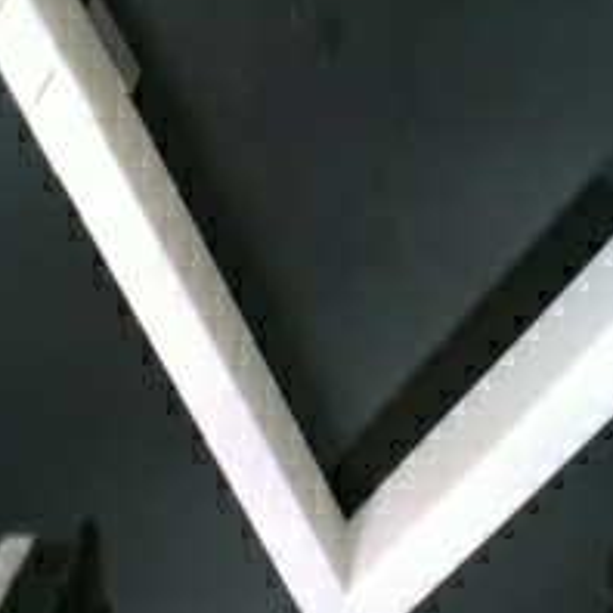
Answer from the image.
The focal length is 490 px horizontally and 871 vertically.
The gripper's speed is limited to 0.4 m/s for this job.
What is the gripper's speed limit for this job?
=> The gripper's speed limit is 0.4 m/s.
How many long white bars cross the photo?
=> Two
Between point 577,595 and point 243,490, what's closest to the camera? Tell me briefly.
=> Closer: point 243,490
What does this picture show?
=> Two long white bars meet in a V shape against a dark grey surface, with a small pale object and a dark shape in the lower left corner.
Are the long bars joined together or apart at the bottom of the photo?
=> Joined together
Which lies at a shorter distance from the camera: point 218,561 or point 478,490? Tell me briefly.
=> That would be point 478,490.
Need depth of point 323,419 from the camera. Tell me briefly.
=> Point 323,419 sits about 23.1 centimeters away.
